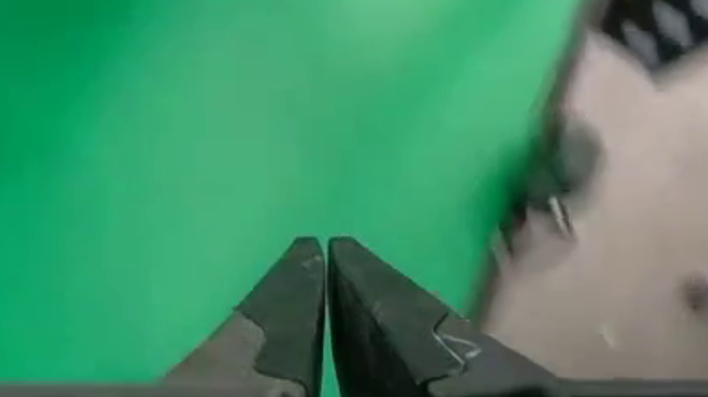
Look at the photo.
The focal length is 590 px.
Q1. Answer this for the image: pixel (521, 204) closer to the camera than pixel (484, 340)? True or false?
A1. False

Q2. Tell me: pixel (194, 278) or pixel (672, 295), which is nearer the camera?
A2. Should be pixel (194, 278).

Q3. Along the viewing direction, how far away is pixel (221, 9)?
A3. Looks like 35.4 centimeters.

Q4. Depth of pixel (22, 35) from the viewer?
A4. Approximately 29.6 centimeters.

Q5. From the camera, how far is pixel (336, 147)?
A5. Around 35.8 centimeters.

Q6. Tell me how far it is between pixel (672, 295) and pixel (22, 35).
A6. Just about 162.4 centimeters.

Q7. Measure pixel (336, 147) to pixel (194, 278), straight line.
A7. Roughly 11.8 centimeters.

